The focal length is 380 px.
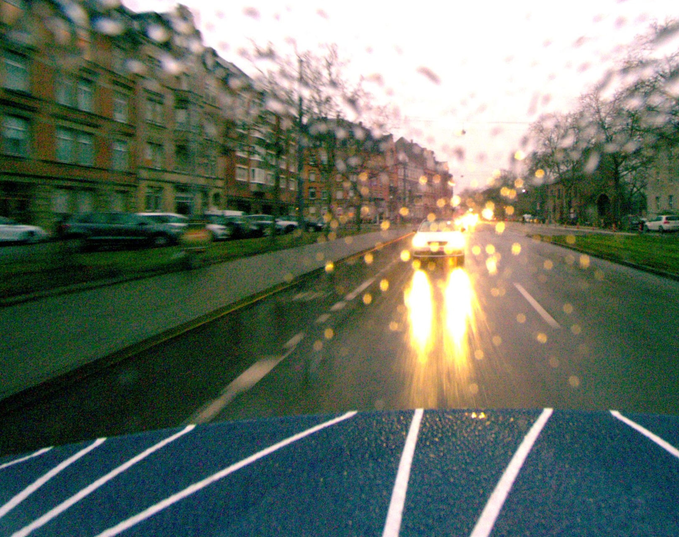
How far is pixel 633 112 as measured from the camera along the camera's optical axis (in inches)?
1067

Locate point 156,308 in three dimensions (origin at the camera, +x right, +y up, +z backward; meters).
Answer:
(-2.90, -0.61, -7.36)

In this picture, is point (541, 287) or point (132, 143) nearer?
point (541, 287)

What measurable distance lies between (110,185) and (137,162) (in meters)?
3.05

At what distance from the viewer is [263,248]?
53.1ft

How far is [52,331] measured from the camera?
6.23 meters

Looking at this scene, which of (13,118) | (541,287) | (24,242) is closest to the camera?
(541,287)

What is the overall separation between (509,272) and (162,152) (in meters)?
32.6

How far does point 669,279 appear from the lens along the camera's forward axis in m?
6.93

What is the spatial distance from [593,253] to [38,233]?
82.7 feet

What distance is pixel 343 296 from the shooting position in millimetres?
8294

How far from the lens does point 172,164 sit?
1394 inches

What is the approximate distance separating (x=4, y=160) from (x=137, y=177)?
8.74 metres

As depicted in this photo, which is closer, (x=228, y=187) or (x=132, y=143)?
(x=132, y=143)

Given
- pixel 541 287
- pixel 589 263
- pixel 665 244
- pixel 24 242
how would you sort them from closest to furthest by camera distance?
pixel 541 287 → pixel 589 263 → pixel 665 244 → pixel 24 242

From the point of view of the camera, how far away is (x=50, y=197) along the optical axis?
26.6m

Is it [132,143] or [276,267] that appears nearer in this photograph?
[276,267]

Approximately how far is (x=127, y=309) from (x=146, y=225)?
9455mm

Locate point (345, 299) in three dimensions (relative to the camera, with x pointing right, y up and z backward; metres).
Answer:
(0.23, -0.60, -8.00)

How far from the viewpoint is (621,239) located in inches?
676

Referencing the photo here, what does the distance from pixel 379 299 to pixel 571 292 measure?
3.87 metres

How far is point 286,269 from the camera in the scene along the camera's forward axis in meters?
11.4

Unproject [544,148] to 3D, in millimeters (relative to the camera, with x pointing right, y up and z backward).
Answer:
(38226, 21907, -62402)
